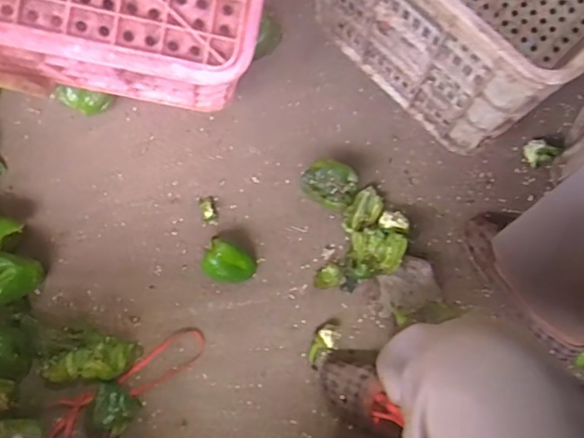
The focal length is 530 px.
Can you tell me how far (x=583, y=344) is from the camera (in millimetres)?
753

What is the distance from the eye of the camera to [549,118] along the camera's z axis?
36.32 inches

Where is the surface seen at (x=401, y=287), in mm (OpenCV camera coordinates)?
(168, 105, 816)

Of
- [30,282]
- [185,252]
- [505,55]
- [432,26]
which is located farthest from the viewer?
[185,252]

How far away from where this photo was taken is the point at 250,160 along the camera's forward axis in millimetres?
867

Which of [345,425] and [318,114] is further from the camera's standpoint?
[318,114]

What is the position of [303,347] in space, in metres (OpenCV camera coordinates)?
(0.017, 0.191, 0.790)

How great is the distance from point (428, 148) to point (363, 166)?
0.114 meters

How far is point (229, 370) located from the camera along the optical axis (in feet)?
2.550

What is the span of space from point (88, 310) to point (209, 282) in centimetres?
18.0

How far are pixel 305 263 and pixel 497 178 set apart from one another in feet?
1.165

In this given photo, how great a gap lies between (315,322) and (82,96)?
19.45 inches

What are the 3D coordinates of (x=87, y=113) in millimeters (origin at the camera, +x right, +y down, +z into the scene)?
(-323, -166, 838)

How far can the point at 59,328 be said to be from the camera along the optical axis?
762 millimetres

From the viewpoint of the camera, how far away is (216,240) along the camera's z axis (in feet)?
2.599

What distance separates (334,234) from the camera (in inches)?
33.02

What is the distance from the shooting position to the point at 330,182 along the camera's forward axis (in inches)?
31.68

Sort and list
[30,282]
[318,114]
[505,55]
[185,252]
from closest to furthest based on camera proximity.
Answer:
1. [505,55]
2. [30,282]
3. [185,252]
4. [318,114]

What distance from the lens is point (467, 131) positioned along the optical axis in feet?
2.487

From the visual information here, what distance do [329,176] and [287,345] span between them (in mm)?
261

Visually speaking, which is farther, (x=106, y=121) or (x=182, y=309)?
(x=106, y=121)

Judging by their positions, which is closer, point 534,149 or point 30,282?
point 30,282

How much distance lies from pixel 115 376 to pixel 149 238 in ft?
0.682
